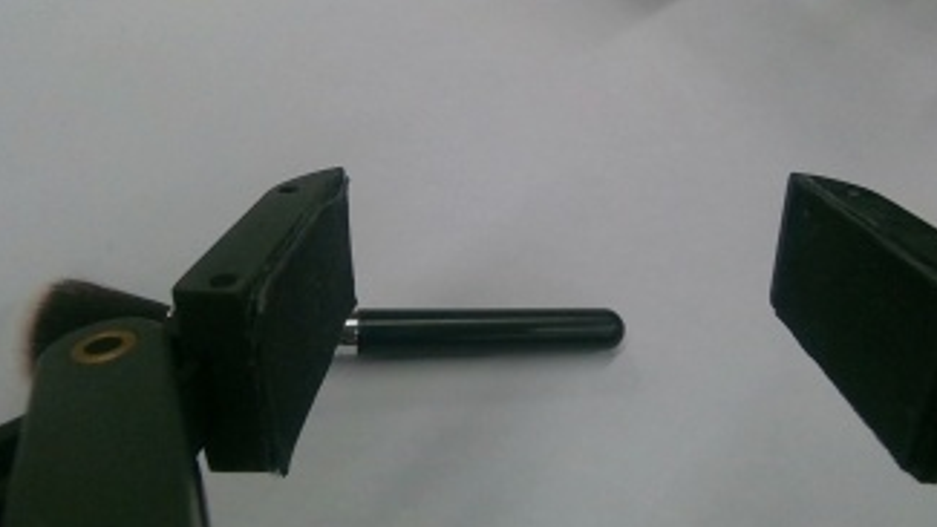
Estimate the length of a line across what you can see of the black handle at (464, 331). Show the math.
True size ≈ 7.4 cm
Edges: (358, 331), (624, 331)
Apparent size = 624 - 358 = 266 px
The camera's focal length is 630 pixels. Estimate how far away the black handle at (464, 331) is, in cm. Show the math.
Depth = focal length × true size / apparent size = 630 × 7.4 / 266 = 17.5 cm
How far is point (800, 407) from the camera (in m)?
0.186
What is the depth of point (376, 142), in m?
0.217
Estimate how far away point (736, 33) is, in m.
0.298
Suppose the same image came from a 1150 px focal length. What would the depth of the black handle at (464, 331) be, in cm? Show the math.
Depth = focal length × true size / apparent size = 1150 × 7.4 / 266 = 32.0 cm
